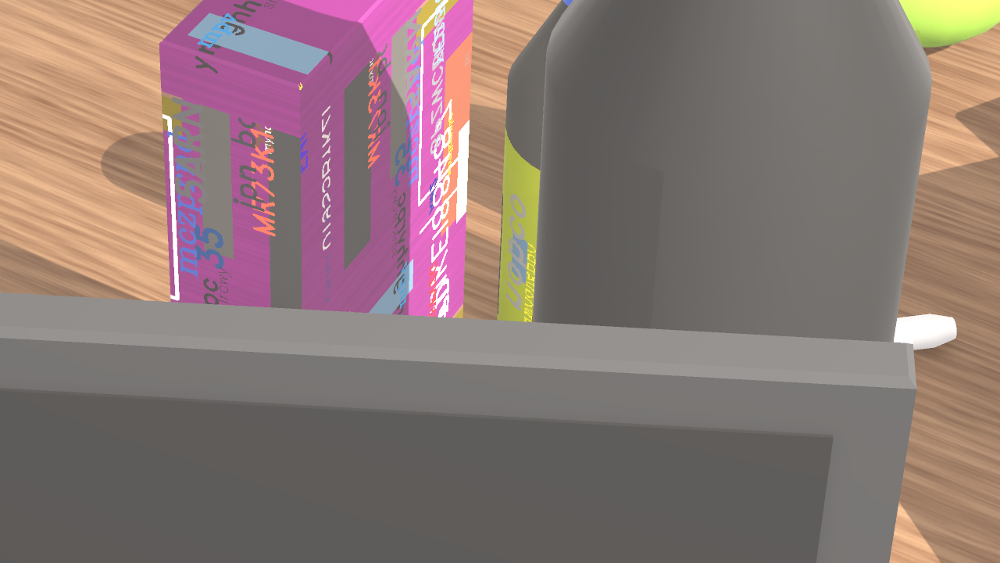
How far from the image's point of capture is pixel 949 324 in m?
0.996

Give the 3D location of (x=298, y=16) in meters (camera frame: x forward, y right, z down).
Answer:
(0.792, -0.051, -0.066)

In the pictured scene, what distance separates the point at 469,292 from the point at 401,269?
143 mm

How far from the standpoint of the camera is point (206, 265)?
82.3 cm

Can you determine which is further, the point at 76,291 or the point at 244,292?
the point at 76,291

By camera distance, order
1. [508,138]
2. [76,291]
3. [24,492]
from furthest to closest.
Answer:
[76,291] > [508,138] > [24,492]

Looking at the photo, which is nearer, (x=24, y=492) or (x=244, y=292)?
(x=24, y=492)

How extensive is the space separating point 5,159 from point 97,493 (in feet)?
2.249

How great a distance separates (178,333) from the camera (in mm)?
372

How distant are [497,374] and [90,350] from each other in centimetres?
4.8

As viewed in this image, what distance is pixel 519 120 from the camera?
914 millimetres

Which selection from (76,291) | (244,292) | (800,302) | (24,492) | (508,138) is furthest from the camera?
(76,291)

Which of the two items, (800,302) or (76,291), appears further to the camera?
(76,291)

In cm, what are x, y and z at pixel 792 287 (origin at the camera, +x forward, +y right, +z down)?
(70.6, 6.6, 0.1)

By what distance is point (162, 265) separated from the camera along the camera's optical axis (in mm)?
1019

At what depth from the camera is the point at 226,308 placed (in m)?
0.375

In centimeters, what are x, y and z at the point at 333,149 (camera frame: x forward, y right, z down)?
(80.2, -4.2, -3.3)

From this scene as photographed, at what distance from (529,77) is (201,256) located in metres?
0.135

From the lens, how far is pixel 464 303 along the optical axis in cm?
100.9

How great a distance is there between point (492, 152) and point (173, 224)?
0.265 meters

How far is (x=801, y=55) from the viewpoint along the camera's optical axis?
0.681 m

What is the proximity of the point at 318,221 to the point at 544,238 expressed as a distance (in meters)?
0.090

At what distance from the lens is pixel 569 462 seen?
379 mm
